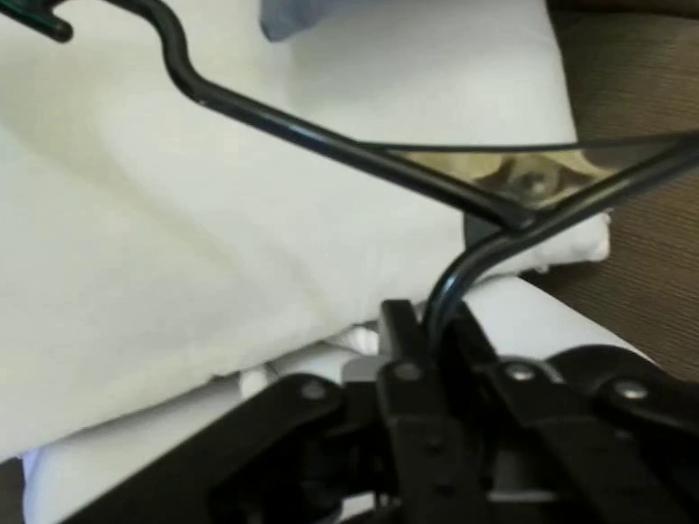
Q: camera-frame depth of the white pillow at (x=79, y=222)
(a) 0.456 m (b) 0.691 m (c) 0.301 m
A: (c) 0.301 m
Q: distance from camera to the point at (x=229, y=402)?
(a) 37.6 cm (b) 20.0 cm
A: (a) 37.6 cm
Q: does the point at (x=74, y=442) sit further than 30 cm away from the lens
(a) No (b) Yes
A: (b) Yes
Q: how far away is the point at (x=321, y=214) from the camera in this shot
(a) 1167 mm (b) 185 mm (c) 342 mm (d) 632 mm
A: (c) 342 mm
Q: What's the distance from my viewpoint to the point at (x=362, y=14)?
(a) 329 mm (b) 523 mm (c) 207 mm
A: (a) 329 mm
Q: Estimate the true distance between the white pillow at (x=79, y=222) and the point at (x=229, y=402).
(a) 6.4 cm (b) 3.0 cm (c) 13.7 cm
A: (c) 13.7 cm
